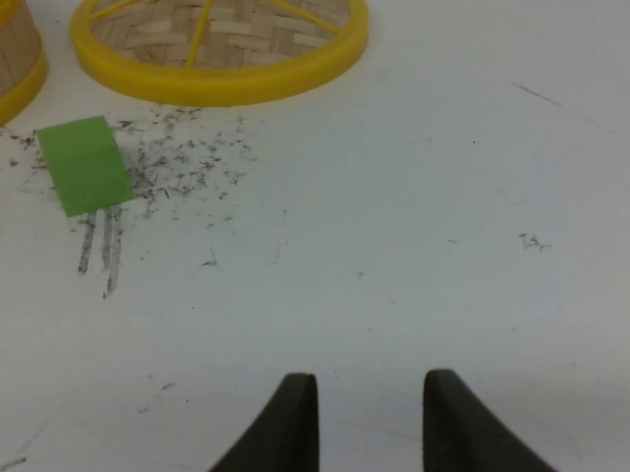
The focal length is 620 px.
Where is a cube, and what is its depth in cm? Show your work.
Location: (78, 142)
Edges: (71, 122), (100, 208)
Apparent size = √((100 - 71)² + (208 - 122)²) = 91 px
True size ≈ 4.6 cm
Depth = focal length · true size / apparent size = 620 · 4.6 / 91 = 31.3 cm
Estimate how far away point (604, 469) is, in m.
0.225
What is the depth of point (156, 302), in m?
0.283
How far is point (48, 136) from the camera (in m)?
0.319
